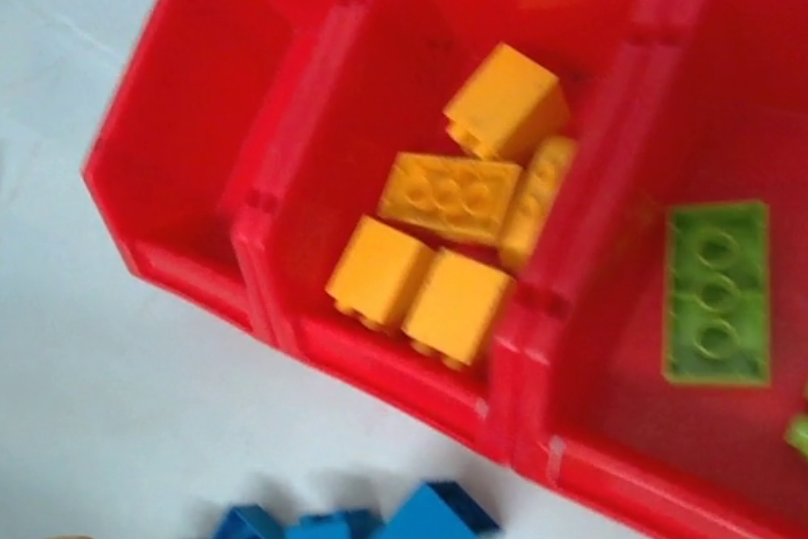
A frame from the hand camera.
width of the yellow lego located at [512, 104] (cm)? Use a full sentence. A grasp on the yellow lego located at [512, 104] requires a jaw opening of about 4.1 cm.
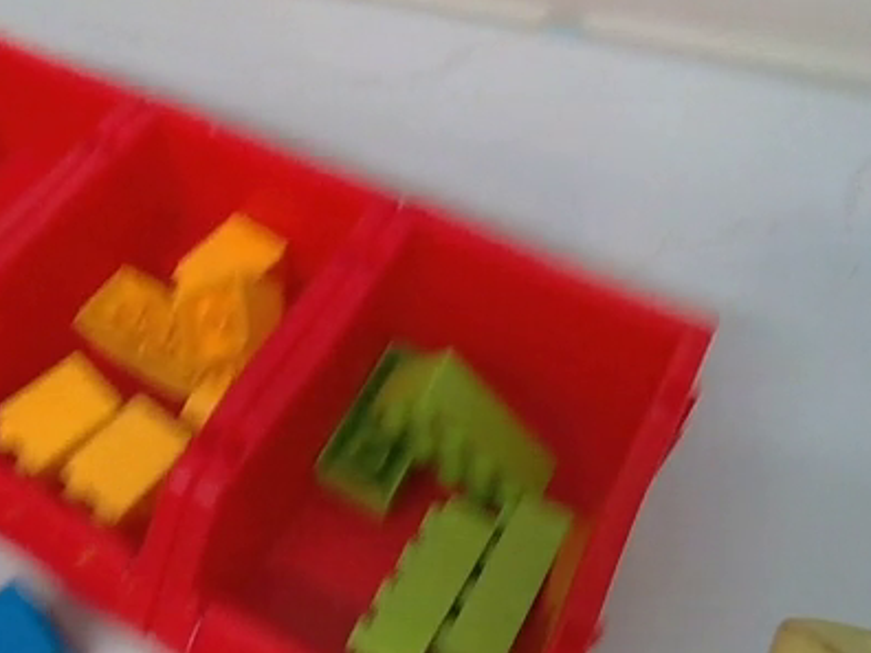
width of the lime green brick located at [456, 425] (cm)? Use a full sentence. A grasp on the lime green brick located at [456, 425] requires a jaw opening of about 3.3 cm.
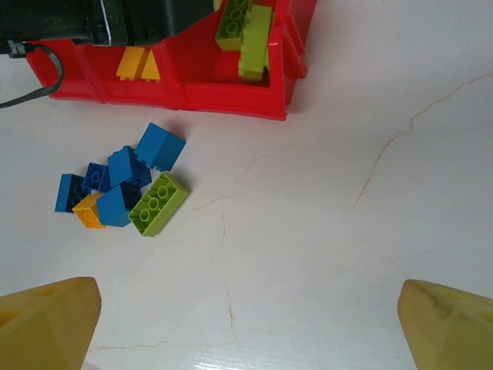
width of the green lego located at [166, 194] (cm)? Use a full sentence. A grasp on the green lego located at [166, 194] requires a jaw opening of about 3.7 cm.
